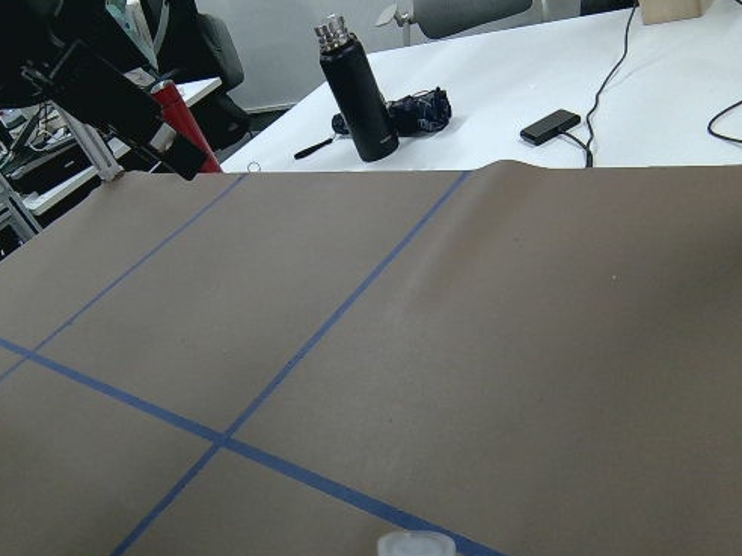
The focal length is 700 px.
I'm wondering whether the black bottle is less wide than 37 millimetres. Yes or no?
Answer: No.
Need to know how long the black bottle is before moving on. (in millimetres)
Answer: 226 millimetres.
